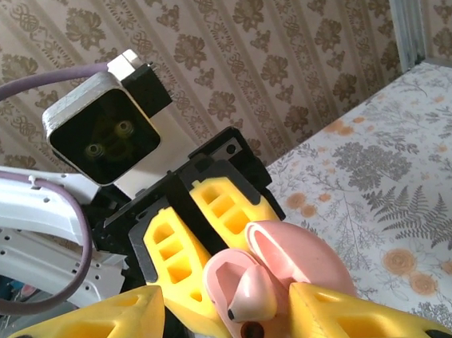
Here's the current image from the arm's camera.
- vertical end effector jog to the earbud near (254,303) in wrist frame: 0.1cm down
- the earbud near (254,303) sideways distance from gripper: 0.8cm right
